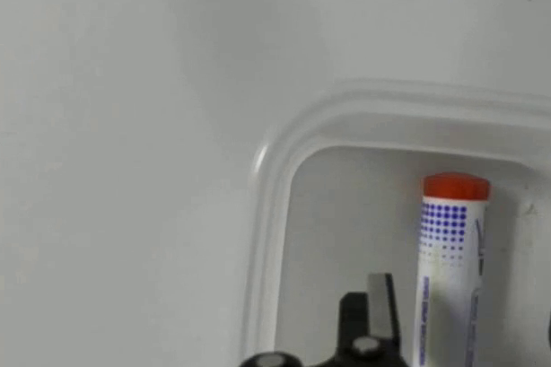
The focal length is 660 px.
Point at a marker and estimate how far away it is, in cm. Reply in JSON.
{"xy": [451, 275], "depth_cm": 19.1}
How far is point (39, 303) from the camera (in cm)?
18.4
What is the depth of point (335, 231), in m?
0.20
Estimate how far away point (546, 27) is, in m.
0.21
